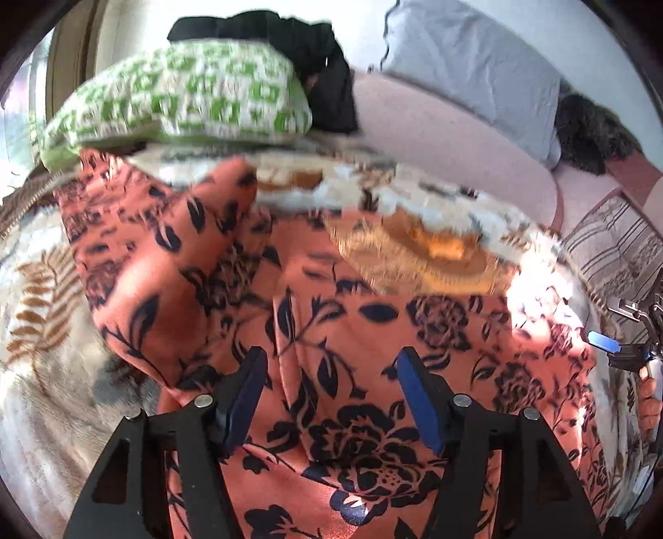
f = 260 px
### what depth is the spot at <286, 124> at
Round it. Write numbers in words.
thirty centimetres

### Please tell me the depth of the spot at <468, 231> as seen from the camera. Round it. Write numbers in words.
thirty-six centimetres

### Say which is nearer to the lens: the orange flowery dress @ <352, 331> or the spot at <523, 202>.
the orange flowery dress @ <352, 331>

